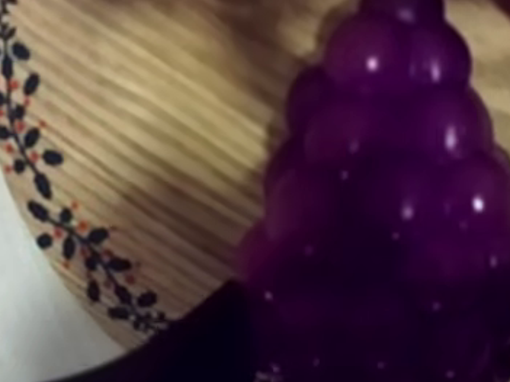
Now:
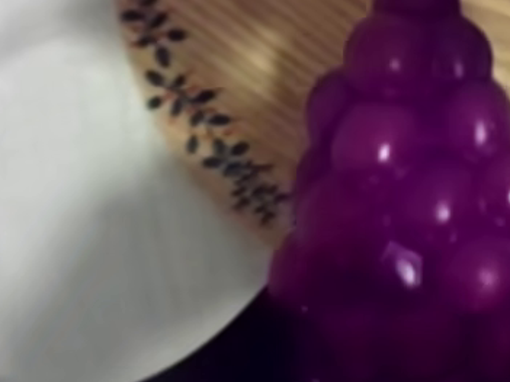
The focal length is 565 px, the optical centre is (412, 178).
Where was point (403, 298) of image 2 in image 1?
moved
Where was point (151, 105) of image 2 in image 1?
[41, 244]
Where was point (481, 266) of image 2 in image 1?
moved
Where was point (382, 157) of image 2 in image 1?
moved
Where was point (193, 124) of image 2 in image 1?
[91, 267]
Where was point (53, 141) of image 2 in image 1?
out of view
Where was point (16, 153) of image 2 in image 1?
out of view
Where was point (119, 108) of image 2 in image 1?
[19, 232]
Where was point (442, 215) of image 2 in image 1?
moved
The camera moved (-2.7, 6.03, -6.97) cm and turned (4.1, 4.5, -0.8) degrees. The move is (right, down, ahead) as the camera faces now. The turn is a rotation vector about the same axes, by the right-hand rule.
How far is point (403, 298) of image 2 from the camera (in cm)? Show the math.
Same point in image 1: it moved, so can't triangulate
Estimated depth ≈ 10.8 cm
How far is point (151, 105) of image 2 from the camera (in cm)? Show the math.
Same point in image 1: (41, 244)
Lens distortion: too large to triangulate
Estimated depth ≈ 21.3 cm
